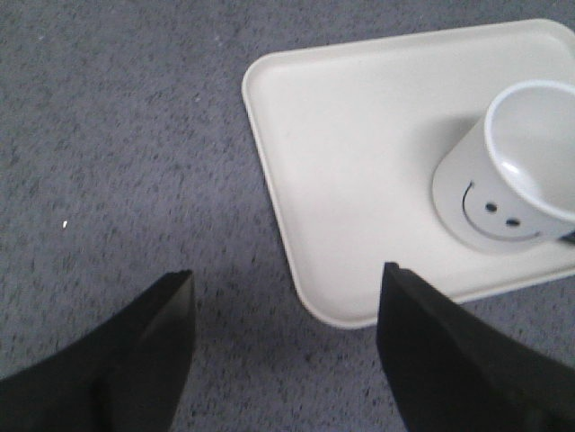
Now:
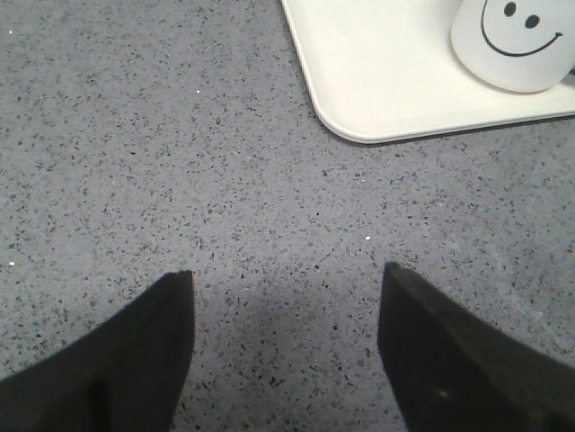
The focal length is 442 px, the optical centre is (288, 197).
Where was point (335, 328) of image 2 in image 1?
out of view
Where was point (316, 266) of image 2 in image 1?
out of view
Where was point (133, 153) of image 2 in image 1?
hidden
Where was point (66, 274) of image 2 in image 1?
out of view
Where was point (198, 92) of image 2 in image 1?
hidden
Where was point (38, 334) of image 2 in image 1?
out of view
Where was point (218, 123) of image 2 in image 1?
hidden
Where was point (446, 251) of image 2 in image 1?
out of view
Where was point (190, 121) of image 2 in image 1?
hidden
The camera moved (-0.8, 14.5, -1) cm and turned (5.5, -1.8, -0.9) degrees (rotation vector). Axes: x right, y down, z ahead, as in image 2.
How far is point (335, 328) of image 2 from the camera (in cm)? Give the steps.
Match in image 1: out of view, so can't triangulate
Depth ≈ 22.9 cm
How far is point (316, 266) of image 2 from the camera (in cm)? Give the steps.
Match in image 1: out of view, so can't triangulate
Depth ≈ 24.3 cm
